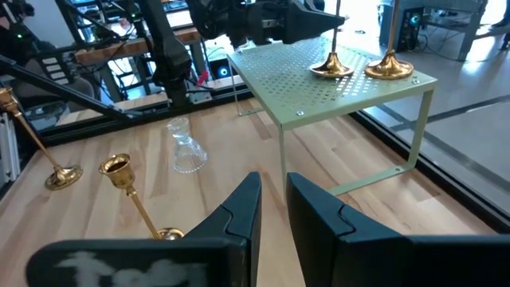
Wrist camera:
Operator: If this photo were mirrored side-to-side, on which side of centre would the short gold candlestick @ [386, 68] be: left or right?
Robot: Left.
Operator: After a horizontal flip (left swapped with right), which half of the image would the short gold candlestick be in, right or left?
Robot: Left.
